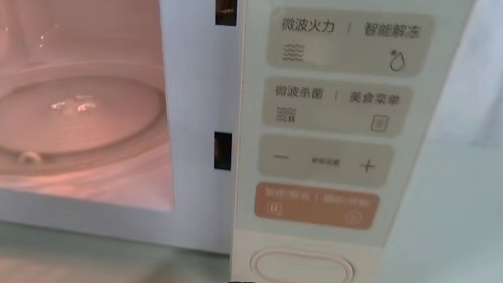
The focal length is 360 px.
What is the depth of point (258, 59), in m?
0.145
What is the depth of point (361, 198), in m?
0.172
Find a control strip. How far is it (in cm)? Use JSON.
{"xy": [333, 118], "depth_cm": 15.3}
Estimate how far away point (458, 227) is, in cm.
30.0
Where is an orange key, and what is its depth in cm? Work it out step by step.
Pixel: (315, 206)
Edges: (255, 198), (376, 212)
Size in pixels = sqrt((376 - 255)^2 + (212 - 198)^2) = 122 px
Actual size: about 5.9 cm
Depth = focal length * actual size / size in pixels = 360 * 5.9 / 122 = 17.4 cm
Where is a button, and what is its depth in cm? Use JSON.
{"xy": [302, 269], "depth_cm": 20.5}
